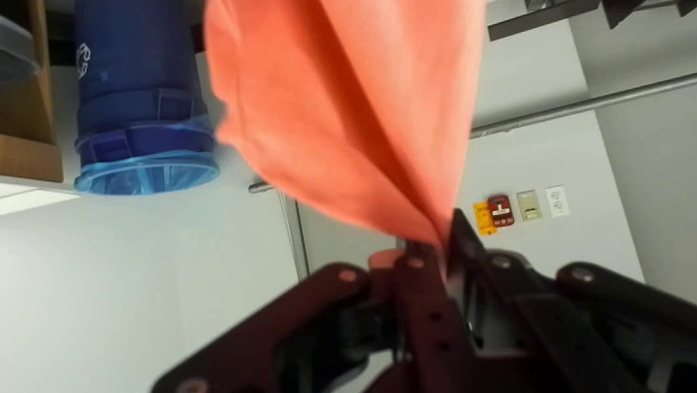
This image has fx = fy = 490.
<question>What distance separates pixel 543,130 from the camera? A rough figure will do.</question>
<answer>I'd estimate 88 inches.</answer>
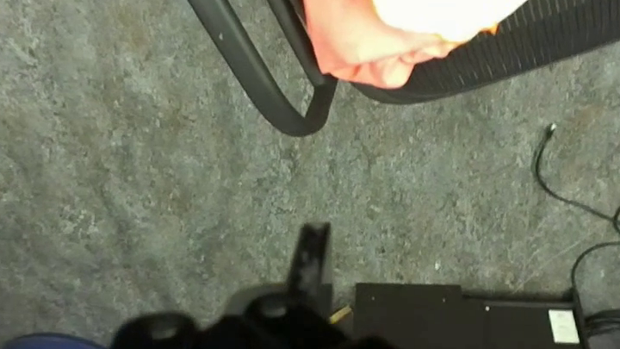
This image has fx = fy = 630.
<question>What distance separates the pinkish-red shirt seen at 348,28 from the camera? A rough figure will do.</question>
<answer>I'd estimate 28 inches.</answer>
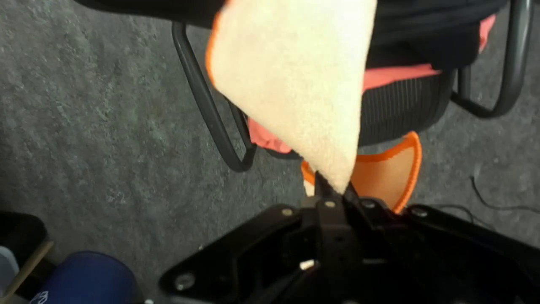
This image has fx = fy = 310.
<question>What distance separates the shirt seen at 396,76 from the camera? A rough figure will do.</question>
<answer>I'd estimate 27 inches.</answer>
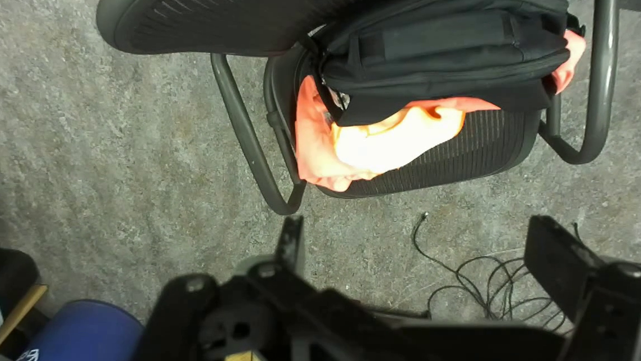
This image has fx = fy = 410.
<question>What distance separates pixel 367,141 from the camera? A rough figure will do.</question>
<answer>I'd estimate 31 inches.</answer>
